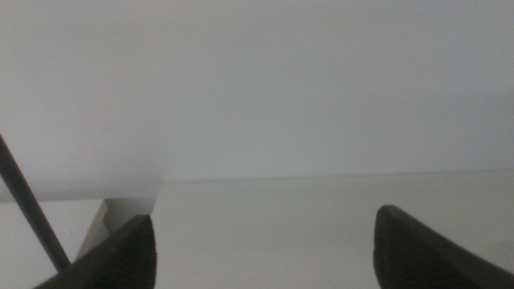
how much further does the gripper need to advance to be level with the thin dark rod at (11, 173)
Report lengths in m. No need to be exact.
0.22
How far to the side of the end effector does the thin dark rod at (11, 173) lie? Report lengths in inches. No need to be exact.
left by 9
